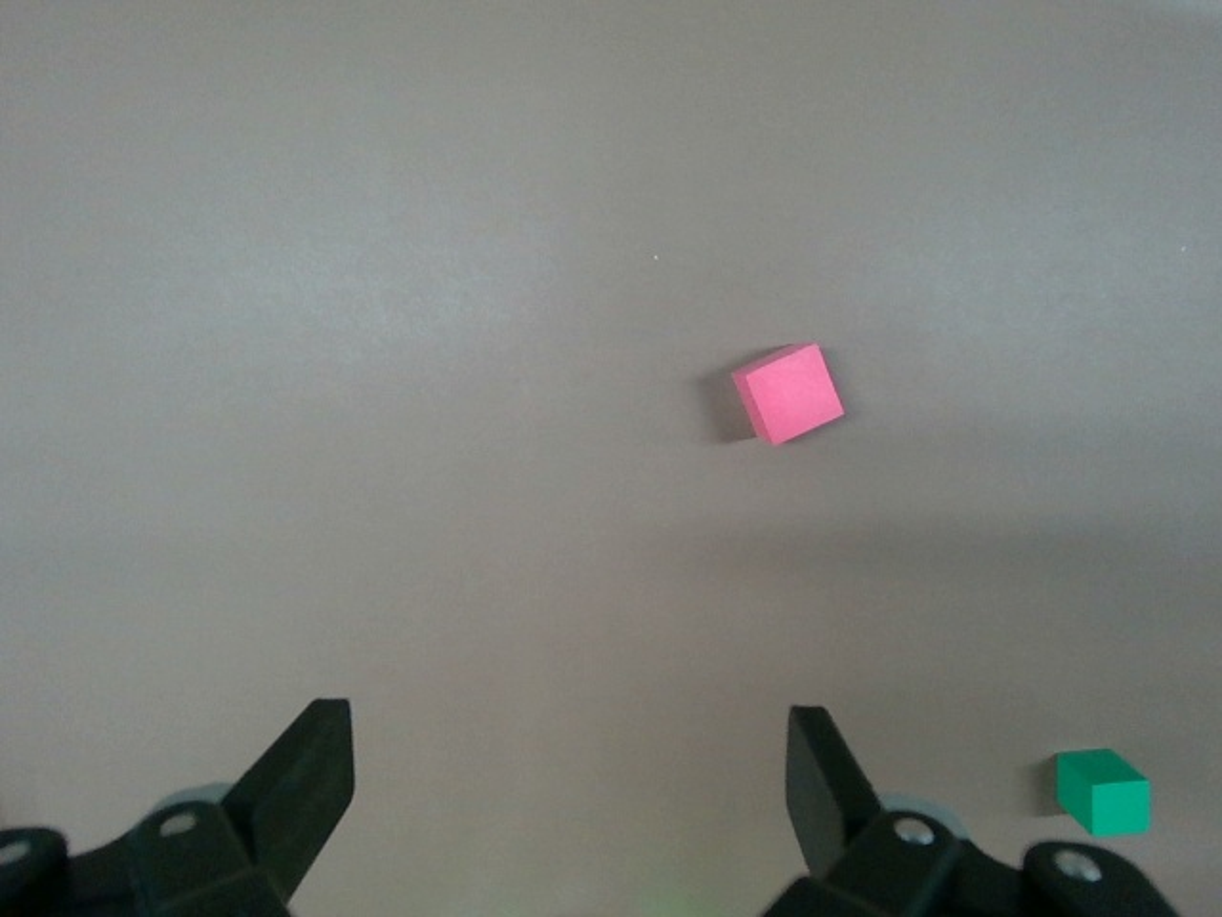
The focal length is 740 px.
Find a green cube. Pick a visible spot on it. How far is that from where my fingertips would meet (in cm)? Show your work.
Where the fingertips would meet: at (570, 746), depth ≈ 16.4 cm
Green cube: at (1102, 789), depth ≈ 62.6 cm
Forward = object depth − fingertip depth = 62.6 − 16.4 = 46.2 cm
Right of the fingertips ≈ 42.5 cm
Down from the fingertips ≈ 21.4 cm
Total distance = √(forward² + right² + down²) = √(46.2² + 42.5² + 21.4²) = 66.3 cm
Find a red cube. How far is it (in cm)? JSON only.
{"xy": [787, 394], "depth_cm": 56.0}
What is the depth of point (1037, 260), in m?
0.60
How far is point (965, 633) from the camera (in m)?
0.65
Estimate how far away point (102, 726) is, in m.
0.66
